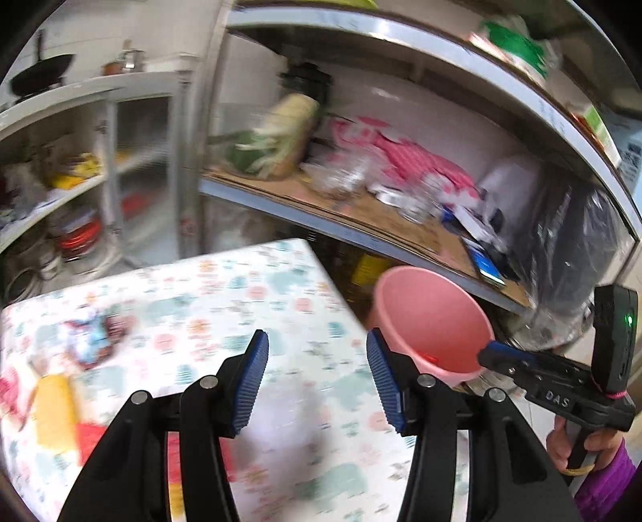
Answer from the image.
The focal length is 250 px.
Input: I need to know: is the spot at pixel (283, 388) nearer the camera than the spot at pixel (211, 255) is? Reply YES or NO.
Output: YES
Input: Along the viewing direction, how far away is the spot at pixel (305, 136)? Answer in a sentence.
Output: The spot at pixel (305, 136) lies at roughly 493 mm from the camera.
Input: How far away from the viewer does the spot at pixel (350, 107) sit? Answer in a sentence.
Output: The depth at the spot at pixel (350, 107) is 641 mm.
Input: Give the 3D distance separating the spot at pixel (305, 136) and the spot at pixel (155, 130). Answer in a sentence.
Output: In the real scene, the spot at pixel (305, 136) and the spot at pixel (155, 130) are separated by 413 mm, point to point.
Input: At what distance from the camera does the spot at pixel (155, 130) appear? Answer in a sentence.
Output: The distance between the camera and the spot at pixel (155, 130) comes out to 470 mm.
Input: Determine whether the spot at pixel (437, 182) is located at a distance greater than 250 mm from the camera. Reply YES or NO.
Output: YES
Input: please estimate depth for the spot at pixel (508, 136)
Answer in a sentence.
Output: From the lens, the spot at pixel (508, 136) is about 514 mm away.
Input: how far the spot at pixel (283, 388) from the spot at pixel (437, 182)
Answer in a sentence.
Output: The distance separating the spot at pixel (283, 388) and the spot at pixel (437, 182) is roughly 638 mm.
